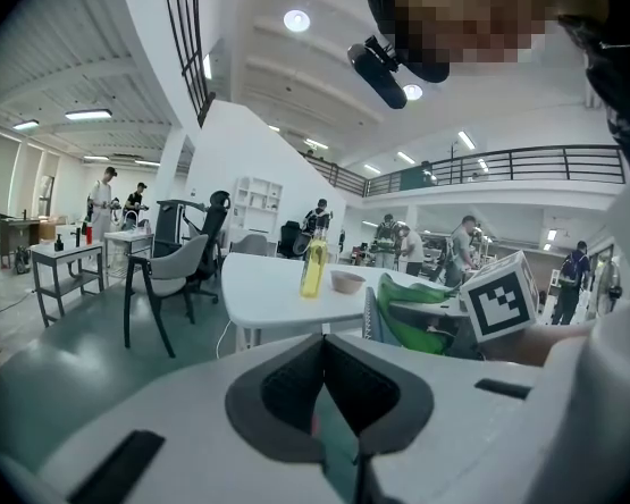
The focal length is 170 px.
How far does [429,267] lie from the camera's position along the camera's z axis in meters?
3.918

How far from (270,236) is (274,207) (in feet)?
2.132

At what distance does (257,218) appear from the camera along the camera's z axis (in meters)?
3.477

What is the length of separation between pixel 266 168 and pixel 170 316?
3.277 meters

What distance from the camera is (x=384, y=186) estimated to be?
5.584m

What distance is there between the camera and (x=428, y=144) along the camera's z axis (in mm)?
4565

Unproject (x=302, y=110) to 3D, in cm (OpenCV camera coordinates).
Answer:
(-51.0, -542.9, 545.9)

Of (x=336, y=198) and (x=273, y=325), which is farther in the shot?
(x=336, y=198)

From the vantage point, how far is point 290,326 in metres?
0.292

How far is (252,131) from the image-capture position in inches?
125.37

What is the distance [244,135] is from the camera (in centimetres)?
313.4

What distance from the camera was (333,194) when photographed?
14.535ft

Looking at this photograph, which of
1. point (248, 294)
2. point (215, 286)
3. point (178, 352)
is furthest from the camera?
point (215, 286)

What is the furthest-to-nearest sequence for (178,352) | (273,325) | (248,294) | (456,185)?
(456,185) > (178,352) > (248,294) > (273,325)

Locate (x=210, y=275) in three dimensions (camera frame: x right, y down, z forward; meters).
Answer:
(-0.971, 0.217, 1.451)

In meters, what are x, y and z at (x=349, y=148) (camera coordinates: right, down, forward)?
(1.576, -4.886, 7.217)

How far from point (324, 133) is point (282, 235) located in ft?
19.255

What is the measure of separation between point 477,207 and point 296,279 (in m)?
4.600

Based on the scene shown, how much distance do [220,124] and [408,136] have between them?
5493 mm

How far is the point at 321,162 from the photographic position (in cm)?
551.7

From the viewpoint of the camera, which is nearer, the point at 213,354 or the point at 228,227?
the point at 213,354

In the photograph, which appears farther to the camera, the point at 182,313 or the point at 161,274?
the point at 182,313

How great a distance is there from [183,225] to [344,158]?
772.3cm
